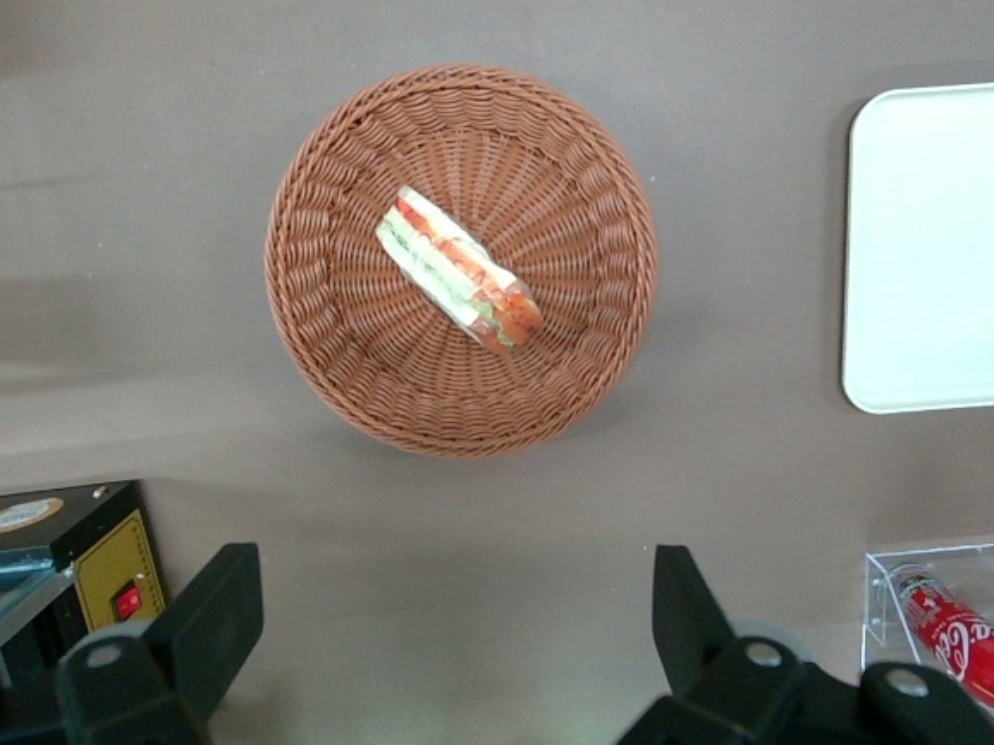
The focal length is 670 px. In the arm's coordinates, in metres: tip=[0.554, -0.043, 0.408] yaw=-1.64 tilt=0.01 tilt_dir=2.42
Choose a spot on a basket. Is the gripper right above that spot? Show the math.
Basket: at (329, 307)
Spot straight below the gripper: (495, 341)
Error right in the image ~ -0.138 m
Error up in the image ~ 0.013 m
Image right, in the arm's axes = (cos(yaw), sin(yaw)) = (cos(-1.64), sin(-1.64)) = (-0.069, -0.998)
Image up, in the arm's axes = (-sin(yaw), cos(yaw)) = (0.998, -0.069)
Move = error right * image right + error up * image up = -0.138 * (-0.069, -0.998) + 0.013 * (0.998, -0.069) = (0.022, 0.137) m
Target = tip + move = (0.554, -0.043) + (0.022, 0.137) = (0.576, 0.094) m
Length of the move = sqrt(0.022**2 + 0.137**2) = 0.139 m
Lined up (within 0.02 m)? 0.139 >= 0.02, so no
